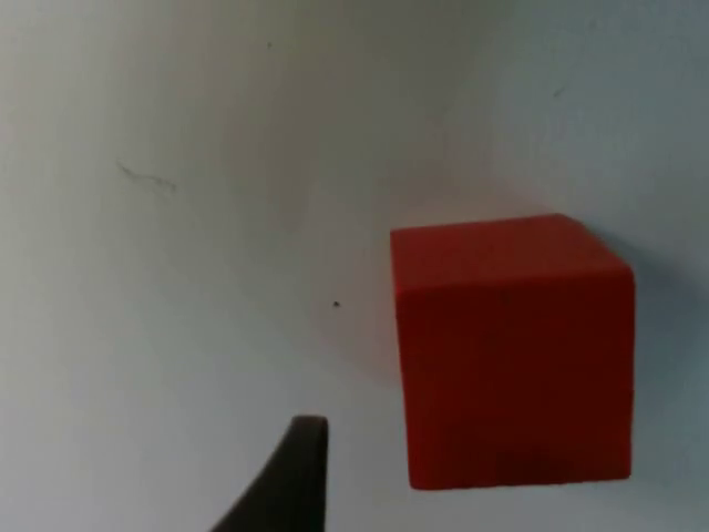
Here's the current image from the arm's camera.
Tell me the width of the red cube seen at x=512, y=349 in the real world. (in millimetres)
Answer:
48 millimetres
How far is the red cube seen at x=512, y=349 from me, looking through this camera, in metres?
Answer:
0.142 metres
